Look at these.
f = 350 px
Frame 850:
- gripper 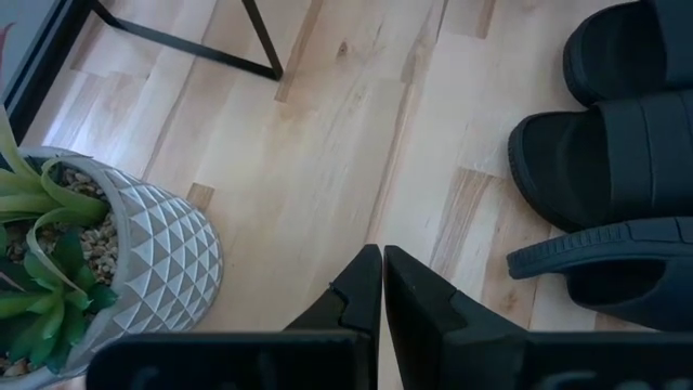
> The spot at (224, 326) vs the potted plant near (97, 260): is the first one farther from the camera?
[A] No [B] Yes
[B]
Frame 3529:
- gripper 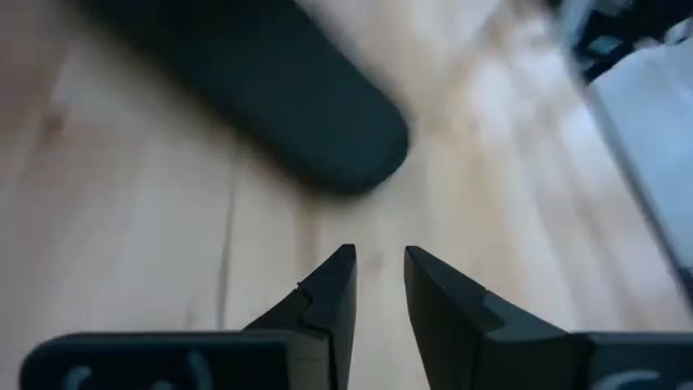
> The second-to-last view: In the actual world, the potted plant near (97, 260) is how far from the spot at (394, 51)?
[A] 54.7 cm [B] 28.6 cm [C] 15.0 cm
[B]
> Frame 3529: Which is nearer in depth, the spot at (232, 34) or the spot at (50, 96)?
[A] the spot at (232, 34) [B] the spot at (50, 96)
[B]
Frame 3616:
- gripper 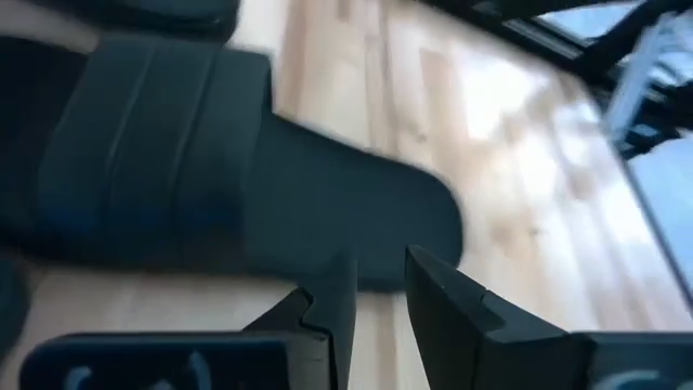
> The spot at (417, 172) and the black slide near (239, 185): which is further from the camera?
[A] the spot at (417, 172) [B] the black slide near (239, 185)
[A]
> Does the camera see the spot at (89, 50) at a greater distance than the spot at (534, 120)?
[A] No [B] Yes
[A]
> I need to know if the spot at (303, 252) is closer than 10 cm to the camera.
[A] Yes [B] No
[B]
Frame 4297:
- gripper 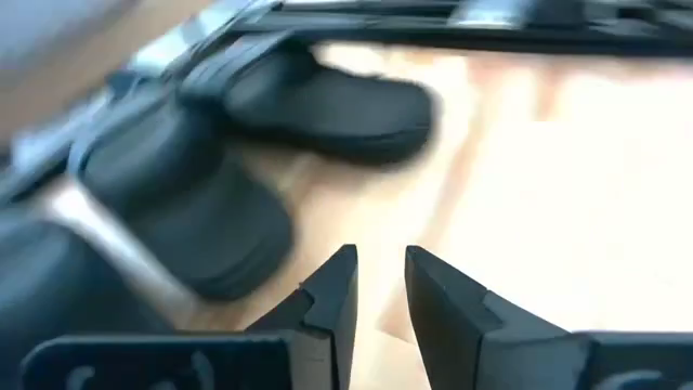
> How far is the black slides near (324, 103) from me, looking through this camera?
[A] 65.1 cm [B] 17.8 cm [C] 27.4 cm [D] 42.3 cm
[C]
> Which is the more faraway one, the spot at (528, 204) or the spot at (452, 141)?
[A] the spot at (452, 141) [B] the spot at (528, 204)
[A]
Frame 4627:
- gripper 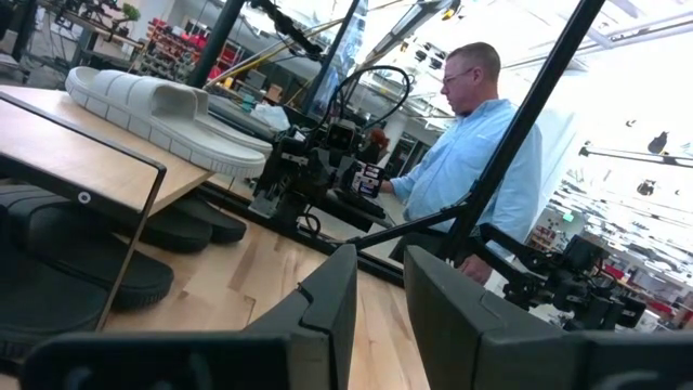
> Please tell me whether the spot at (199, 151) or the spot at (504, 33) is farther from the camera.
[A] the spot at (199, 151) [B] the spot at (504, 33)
[B]
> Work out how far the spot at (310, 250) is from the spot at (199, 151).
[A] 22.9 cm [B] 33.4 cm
[A]
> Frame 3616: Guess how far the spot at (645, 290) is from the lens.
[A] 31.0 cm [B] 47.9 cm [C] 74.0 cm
[A]
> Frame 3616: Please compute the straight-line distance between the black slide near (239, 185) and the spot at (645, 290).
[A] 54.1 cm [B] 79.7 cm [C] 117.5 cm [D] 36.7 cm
[D]
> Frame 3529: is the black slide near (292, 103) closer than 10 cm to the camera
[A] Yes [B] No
[B]
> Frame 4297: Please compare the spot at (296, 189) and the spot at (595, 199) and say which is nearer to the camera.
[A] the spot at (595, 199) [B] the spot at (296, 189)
[A]
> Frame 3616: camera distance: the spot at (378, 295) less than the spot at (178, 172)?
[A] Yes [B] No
[B]
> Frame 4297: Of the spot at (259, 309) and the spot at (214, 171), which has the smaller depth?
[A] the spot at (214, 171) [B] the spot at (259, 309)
[B]
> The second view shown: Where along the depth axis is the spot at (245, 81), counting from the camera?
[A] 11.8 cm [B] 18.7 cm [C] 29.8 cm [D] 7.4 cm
[B]
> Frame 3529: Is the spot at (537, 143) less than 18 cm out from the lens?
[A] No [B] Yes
[A]
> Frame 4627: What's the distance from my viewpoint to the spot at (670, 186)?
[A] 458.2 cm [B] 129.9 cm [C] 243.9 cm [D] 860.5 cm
[C]
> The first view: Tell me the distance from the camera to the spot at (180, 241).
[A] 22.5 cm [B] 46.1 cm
[A]
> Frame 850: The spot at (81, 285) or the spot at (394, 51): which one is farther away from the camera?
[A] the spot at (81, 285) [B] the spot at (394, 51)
[B]
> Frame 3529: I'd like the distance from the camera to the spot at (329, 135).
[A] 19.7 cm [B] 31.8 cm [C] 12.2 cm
[A]
